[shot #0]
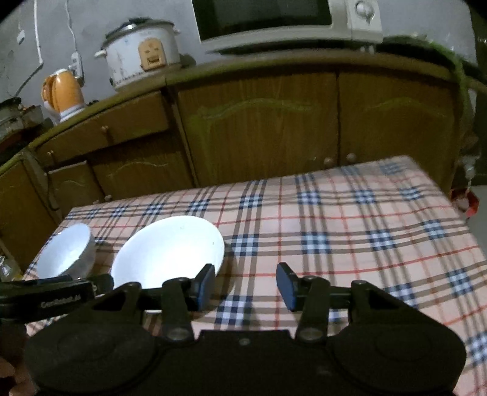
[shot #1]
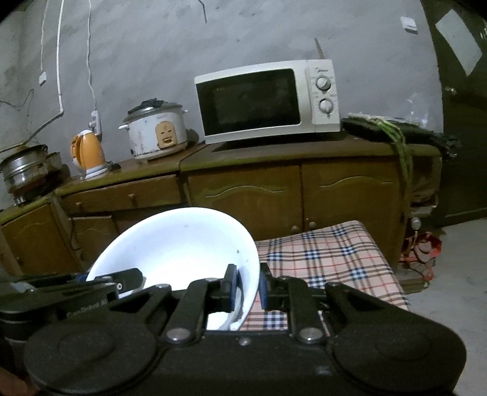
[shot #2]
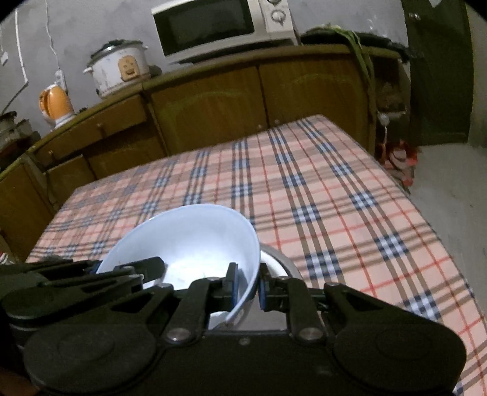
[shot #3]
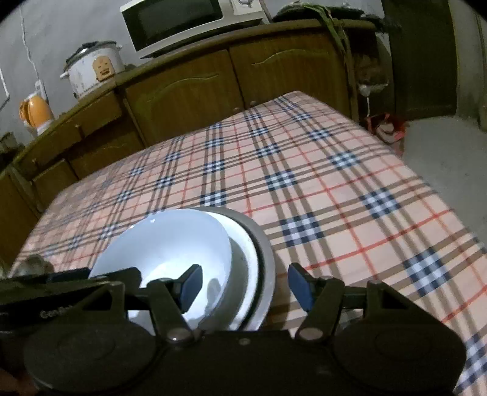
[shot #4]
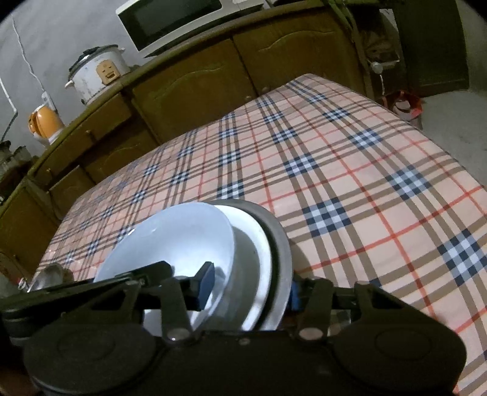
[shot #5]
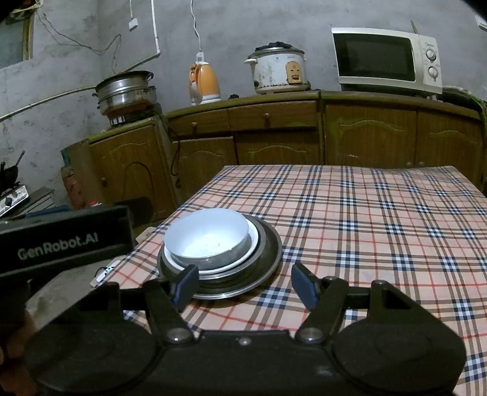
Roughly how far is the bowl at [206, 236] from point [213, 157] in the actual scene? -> Approximately 28.9 inches
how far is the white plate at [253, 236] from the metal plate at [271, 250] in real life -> Approximately 1.5 inches
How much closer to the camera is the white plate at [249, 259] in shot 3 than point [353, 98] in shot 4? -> 8.6 inches
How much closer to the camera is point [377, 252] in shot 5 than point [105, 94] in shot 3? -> 10.0 inches
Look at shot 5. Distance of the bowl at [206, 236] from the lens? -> Approximately 15.5 inches
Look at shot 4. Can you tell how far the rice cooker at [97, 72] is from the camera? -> Approximately 26.0 inches
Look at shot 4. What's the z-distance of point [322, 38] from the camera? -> Approximately 20.5 inches
